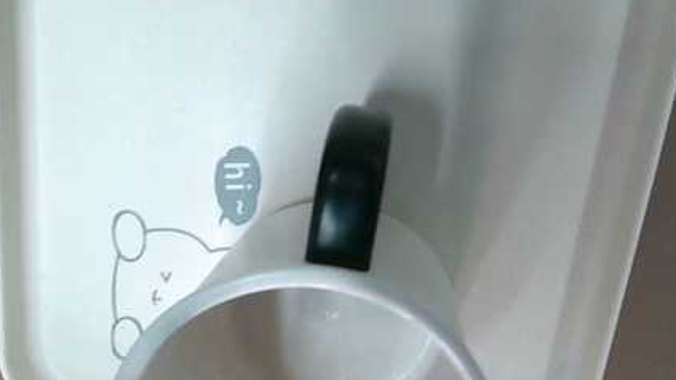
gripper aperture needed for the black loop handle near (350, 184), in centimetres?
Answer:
1.6 centimetres
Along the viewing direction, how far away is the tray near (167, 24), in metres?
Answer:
0.208 metres
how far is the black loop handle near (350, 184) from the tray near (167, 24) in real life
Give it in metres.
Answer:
0.109 metres
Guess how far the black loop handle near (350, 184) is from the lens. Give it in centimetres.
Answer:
14.3 centimetres
